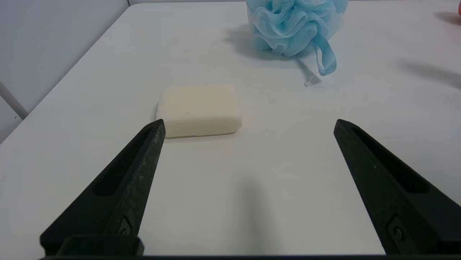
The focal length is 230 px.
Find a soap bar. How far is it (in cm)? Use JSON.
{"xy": [199, 109], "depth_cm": 23.0}
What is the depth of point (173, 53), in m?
0.377
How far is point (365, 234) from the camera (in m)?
0.168
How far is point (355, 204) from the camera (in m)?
0.185
